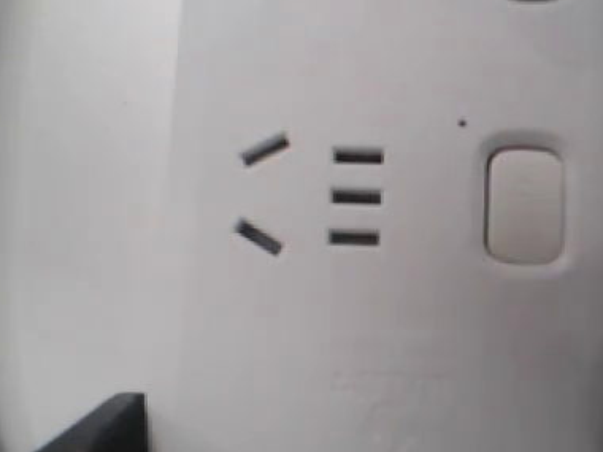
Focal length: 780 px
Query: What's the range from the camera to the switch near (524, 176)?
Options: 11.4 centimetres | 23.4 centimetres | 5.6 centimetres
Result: 11.4 centimetres
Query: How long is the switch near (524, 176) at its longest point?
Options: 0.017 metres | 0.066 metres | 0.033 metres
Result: 0.017 metres
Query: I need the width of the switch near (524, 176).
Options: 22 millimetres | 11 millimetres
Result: 11 millimetres
